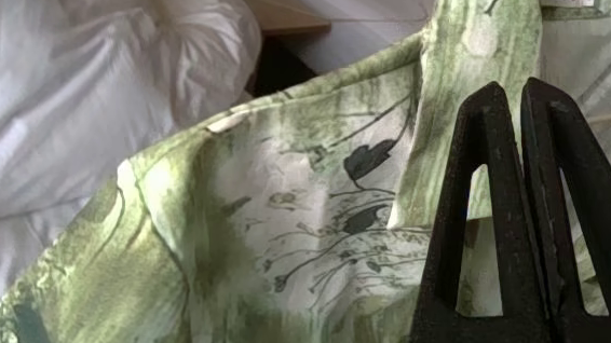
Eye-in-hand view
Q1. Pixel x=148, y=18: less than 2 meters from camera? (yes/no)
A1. Yes

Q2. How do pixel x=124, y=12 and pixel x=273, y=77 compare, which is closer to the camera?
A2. Pixel x=124, y=12 sits closer.

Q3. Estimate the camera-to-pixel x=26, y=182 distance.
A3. Somewhere near 0.978 meters.

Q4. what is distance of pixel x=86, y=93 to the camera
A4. 1.007 meters from the camera.

